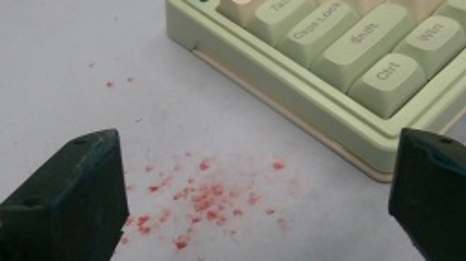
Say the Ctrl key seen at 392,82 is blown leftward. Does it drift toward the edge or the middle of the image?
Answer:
the middle
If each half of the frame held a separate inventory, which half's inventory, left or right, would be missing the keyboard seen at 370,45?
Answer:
left
